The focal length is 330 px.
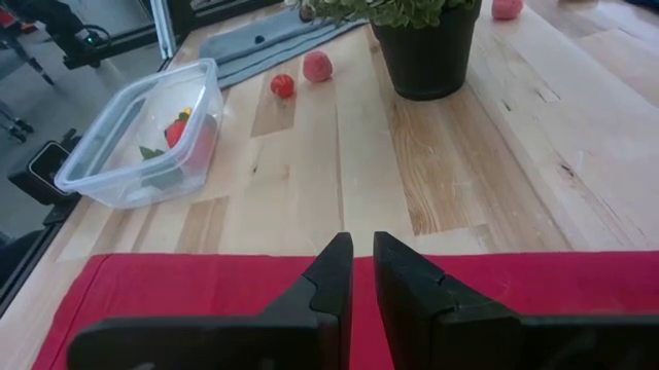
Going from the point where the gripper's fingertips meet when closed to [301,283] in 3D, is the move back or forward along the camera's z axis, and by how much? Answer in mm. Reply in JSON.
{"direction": "back", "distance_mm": 39}

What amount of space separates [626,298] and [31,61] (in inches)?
197.92

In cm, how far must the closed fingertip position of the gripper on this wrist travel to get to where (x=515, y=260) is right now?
11.0

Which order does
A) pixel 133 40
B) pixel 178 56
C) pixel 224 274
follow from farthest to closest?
pixel 133 40 → pixel 178 56 → pixel 224 274

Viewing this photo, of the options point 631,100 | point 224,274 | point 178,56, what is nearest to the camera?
point 224,274

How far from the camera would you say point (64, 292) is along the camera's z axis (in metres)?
0.26

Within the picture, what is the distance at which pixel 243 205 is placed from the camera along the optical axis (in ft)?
0.88

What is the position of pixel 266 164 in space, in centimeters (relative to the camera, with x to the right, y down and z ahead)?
(-5.6, -2.0, 29.5)

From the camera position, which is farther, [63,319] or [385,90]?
[385,90]

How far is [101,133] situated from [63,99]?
3934 millimetres

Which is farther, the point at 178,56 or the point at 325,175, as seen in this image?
the point at 178,56

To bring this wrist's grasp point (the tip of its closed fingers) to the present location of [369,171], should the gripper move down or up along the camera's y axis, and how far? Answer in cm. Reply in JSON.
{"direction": "up", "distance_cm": 3.1}

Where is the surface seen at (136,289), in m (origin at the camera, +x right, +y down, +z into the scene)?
(-0.128, 0.067, 0.220)

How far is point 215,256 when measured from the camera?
0.739 ft

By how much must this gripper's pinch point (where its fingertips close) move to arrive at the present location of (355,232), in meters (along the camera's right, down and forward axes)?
(0.006, 0.011, 0.112)

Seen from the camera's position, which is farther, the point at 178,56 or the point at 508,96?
the point at 178,56

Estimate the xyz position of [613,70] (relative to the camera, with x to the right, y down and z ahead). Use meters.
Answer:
(0.221, -0.091, 0.258)

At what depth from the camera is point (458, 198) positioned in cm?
21.7

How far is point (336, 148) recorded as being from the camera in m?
0.28

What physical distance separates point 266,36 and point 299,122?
0.761 feet

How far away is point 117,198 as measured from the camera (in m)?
0.29

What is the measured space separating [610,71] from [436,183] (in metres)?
0.17

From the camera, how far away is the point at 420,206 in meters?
0.22

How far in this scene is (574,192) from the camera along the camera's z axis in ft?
0.65

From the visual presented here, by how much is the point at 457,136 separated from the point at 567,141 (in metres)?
0.07

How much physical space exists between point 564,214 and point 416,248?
86 mm

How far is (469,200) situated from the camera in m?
0.21
